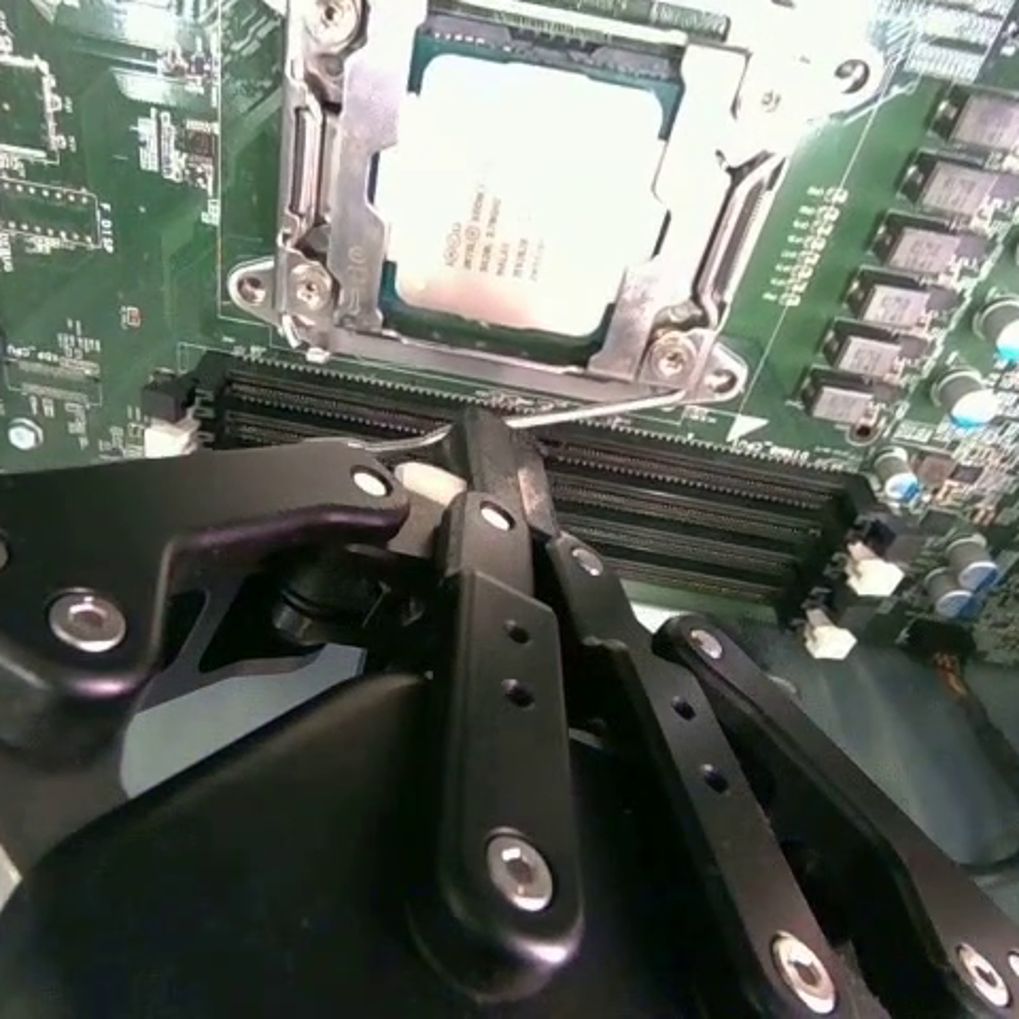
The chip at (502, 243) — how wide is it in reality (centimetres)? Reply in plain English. Edge to edge, the chip at (502, 243) spans 5 centimetres.
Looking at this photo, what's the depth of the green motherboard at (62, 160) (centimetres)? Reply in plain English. Measured from the camera, the green motherboard at (62, 160) is 16 centimetres away.
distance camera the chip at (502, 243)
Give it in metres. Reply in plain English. From the viewpoint of this photo, the chip at (502, 243) is 0.15 metres away.
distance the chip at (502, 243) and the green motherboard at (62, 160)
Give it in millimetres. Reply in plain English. In the real scene, the chip at (502, 243) and the green motherboard at (62, 160) are separated by 84 millimetres, point to point.
